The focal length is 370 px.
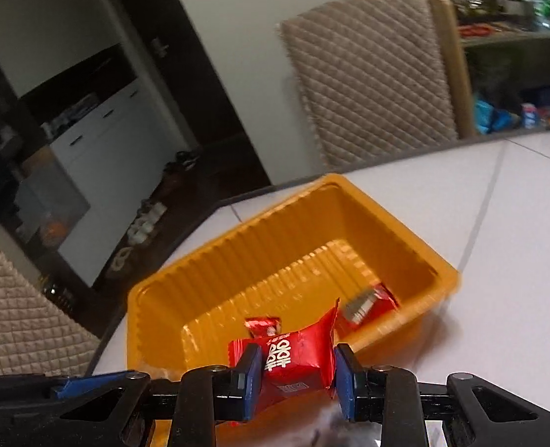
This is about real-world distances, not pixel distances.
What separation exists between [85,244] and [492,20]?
89.57 inches

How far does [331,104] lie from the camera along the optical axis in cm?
104.8

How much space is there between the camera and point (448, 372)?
247 mm

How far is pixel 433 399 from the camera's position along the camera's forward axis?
8.0 centimetres

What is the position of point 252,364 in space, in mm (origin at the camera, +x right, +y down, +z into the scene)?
(-7, 44, 110)

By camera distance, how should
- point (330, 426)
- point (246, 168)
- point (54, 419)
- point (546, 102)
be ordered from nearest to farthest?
point (54, 419) → point (330, 426) → point (546, 102) → point (246, 168)

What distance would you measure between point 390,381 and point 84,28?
302.7cm

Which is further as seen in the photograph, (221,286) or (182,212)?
(182,212)

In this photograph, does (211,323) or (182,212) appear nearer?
(211,323)

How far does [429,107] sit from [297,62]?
403mm

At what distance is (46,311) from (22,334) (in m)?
0.096

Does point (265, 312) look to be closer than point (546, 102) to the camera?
Yes

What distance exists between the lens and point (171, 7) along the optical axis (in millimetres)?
2506

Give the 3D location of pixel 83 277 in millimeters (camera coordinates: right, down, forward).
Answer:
(-1162, 297, 2002)

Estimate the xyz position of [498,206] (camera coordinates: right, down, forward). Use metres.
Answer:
(0.249, -0.025, 0.359)

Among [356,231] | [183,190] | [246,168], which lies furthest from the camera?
[183,190]

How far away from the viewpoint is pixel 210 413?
71mm

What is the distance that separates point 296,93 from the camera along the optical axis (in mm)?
1301

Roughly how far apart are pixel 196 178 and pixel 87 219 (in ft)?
3.137

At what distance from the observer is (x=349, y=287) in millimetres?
357

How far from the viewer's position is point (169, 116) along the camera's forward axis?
118.33 inches

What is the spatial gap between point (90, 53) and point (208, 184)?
1400 mm

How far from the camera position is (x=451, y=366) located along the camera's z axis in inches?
9.83
